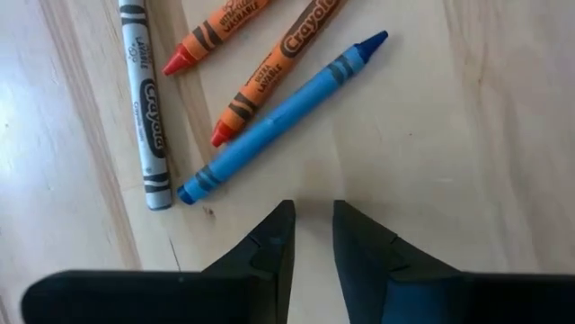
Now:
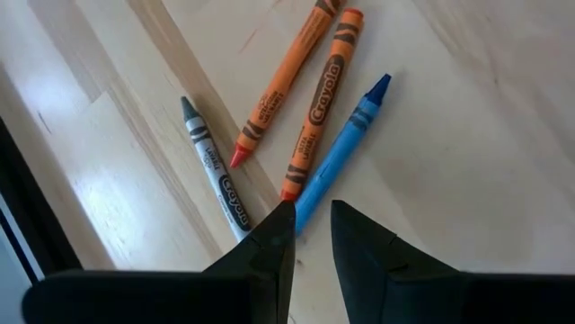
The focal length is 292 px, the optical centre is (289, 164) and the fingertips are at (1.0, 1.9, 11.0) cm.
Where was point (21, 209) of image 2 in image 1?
out of view
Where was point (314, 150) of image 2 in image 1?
[274, 85]
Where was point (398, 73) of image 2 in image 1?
[394, 36]
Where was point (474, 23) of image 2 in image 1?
[483, 13]
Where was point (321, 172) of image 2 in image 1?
[275, 116]
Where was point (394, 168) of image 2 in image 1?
[355, 138]
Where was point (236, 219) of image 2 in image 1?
[149, 138]
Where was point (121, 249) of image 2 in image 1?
out of view
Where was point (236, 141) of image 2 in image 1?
[181, 42]
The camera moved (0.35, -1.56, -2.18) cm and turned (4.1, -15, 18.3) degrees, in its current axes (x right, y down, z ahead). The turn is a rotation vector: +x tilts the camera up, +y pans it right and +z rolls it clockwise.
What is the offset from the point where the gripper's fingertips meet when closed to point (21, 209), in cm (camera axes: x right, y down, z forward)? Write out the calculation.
In image 1: out of view, so can't triangulate
Depth ≈ 17.5 cm
Right of the camera ≈ -16.3 cm
Down from the camera ≈ 2.7 cm
Offset = (right, down, depth) - fingertips = (-16.3, 2.7, 17.5) - (1.0, 1.9, 11.0) = (-17.3, 0.8, 6.5) cm
Between the fingers? no
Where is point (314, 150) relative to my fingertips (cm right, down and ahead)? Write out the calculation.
In image 1: (274, 85)
Lens distortion: small
Without the rotation = (274, 85) rotated by (-4.1, 15, -18.3) degrees = (329, 103)
Parallax in y = 103 - 150 = -47 px
Pixels from centre = 103 - 164 = -61 px
Depth = (focal length * move down - pixels from centre * move ahead) / parallax = (292 * (-1.56) - (-61) * (-2.18)) / (-47) = (-455.52 - 132.98) / (-47) = -588.5 / (-47) = 12.5 cm
Right of the camera = (x - centre x) * depth / focal length = (314 - 289) * 12.5 / 292 = 1.1 cm
Down from the camera = (y - centre y) * depth / focal length = (150 - 164) * 12.5 / 292 = -0.6 cm
Offset = (right, down, depth) - fingertips = (1.1, -0.6, 12.5) - (1.0, 1.9, 11.0) = (0.1, -2.5, 1.5) cm
Between the fingers? no
